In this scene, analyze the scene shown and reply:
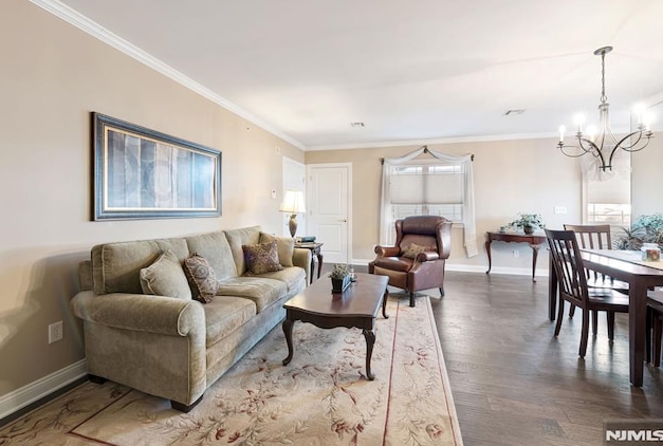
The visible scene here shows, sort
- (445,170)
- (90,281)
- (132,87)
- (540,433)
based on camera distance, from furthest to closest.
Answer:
(445,170) → (132,87) → (90,281) → (540,433)

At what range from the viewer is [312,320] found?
6.65 ft

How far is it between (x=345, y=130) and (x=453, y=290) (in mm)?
3042

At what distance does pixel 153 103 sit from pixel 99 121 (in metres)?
0.60

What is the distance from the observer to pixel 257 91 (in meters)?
3.36

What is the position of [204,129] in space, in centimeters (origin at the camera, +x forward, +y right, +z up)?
(329, -142, 105)

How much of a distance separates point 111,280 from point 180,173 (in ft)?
4.46

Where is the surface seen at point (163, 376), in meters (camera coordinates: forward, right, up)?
(1.66, -0.95, -0.87)

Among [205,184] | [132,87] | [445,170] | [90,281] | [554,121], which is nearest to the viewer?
[90,281]

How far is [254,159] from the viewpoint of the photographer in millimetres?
4317

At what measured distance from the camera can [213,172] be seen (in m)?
3.39

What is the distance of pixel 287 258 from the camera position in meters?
3.46

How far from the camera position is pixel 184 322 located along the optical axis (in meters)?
1.57

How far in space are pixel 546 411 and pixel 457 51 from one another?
105 inches

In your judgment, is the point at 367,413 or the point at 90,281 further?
the point at 90,281

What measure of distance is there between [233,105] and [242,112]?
9.2 inches

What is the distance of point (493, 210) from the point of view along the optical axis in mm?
5319

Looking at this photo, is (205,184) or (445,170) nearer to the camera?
(205,184)

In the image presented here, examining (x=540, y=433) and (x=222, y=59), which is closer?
(x=540, y=433)

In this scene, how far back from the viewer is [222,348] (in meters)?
1.90

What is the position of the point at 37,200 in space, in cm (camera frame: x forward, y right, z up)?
(181, -181, 14)

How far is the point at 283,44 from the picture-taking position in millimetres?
2406

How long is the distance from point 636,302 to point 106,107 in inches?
156
